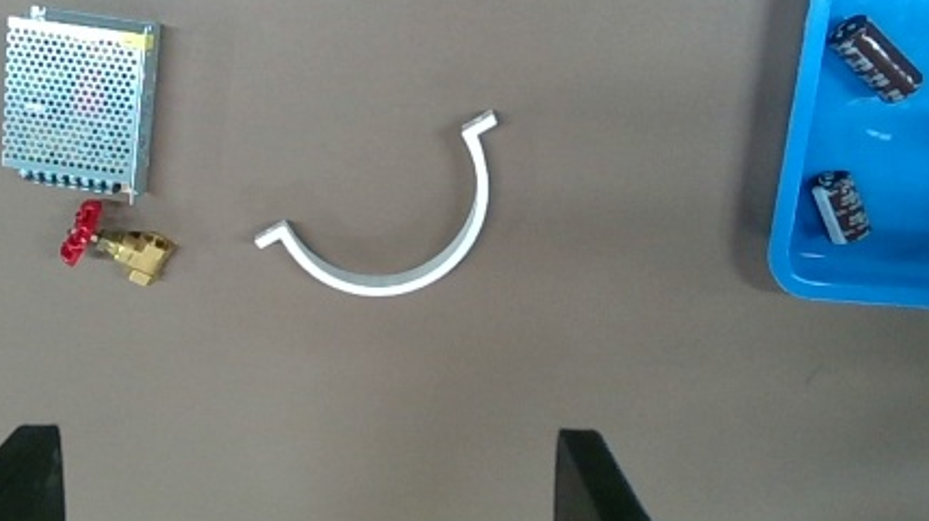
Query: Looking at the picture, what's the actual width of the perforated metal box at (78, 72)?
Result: around 4.1 inches
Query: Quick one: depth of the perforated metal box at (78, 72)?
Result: around 23.2 inches
